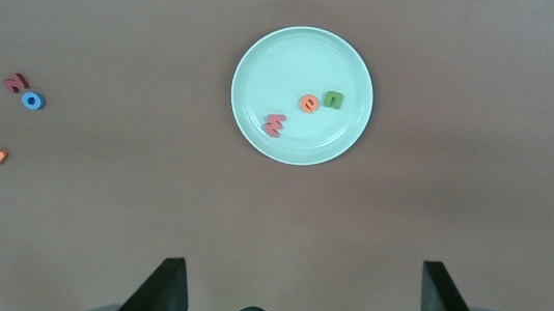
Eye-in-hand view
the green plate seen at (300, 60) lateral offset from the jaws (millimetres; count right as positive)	-34
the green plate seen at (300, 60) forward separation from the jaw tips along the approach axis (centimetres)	42
